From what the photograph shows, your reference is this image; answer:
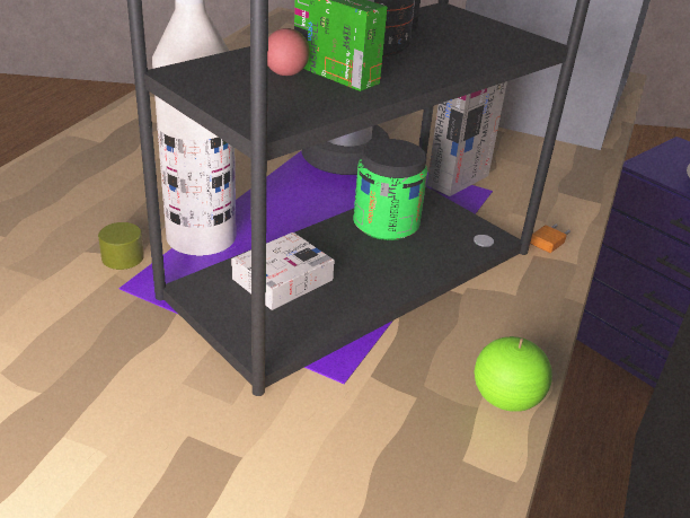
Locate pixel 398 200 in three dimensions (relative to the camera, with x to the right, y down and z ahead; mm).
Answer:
(64, -70, 923)

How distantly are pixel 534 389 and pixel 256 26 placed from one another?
412 millimetres

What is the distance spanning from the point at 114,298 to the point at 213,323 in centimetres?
13.3

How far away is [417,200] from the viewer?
939 millimetres

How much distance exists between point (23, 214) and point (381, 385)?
1.758ft

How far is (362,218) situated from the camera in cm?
95.5

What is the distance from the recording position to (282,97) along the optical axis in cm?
68.0

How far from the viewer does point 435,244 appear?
96.1 centimetres

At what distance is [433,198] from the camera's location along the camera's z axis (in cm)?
105.5

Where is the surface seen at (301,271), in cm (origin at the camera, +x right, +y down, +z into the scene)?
(-4.8, 1.4, 84.4)

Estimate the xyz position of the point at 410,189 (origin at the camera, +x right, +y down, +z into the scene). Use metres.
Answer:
(0.078, -0.083, 0.919)

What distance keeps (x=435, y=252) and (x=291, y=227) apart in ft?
0.627

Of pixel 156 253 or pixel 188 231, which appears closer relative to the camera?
pixel 156 253

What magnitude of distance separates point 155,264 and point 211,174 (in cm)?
12.6

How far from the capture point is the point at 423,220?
1005 mm

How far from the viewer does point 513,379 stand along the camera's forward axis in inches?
28.21

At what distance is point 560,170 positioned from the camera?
3.880 feet

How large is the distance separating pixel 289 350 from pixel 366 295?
0.423 ft

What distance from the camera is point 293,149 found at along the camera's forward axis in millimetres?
627

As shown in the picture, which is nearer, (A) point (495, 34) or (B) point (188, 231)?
(A) point (495, 34)
